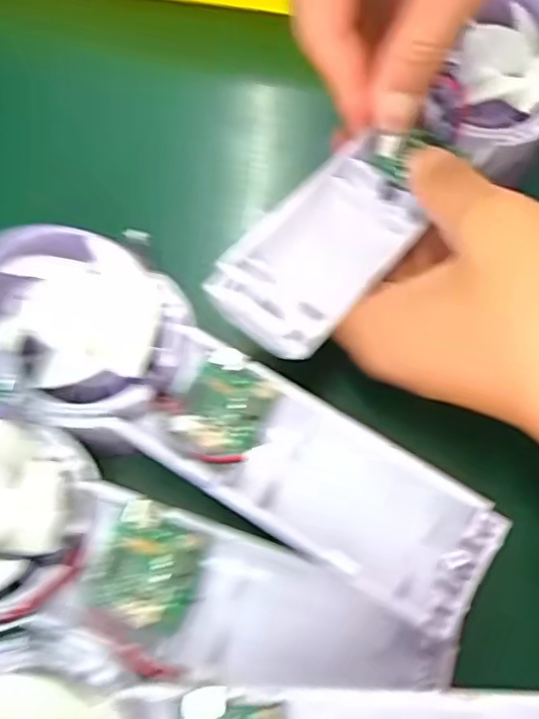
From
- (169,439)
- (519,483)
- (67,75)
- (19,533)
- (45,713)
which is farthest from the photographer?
(67,75)

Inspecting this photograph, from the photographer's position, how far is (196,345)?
214 millimetres

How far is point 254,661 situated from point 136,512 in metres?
0.06

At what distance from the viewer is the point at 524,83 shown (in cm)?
24.1

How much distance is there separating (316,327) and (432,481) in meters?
0.06

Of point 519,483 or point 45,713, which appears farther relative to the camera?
point 519,483

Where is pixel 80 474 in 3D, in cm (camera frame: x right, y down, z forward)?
(-5.6, 3.5, 19.2)

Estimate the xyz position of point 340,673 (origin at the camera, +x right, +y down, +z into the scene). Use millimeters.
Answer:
(21, 92, 180)

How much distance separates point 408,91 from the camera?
0.751ft

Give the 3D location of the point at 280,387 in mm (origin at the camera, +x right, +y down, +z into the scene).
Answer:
(4, 9, 207)

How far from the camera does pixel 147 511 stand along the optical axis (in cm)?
18.9

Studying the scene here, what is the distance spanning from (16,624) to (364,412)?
0.13 metres

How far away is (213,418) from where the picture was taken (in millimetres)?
204

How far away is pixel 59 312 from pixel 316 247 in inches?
3.56

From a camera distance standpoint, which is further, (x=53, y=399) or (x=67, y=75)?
(x=67, y=75)

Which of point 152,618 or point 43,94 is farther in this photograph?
point 43,94

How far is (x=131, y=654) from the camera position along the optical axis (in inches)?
6.73

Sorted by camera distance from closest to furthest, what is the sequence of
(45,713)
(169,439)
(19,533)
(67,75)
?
(45,713) < (19,533) < (169,439) < (67,75)

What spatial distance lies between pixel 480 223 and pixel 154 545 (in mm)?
133

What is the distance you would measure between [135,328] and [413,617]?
0.12 metres

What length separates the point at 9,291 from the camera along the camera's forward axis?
203 mm

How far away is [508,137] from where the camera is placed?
0.834ft

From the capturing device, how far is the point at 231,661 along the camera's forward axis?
0.18 metres
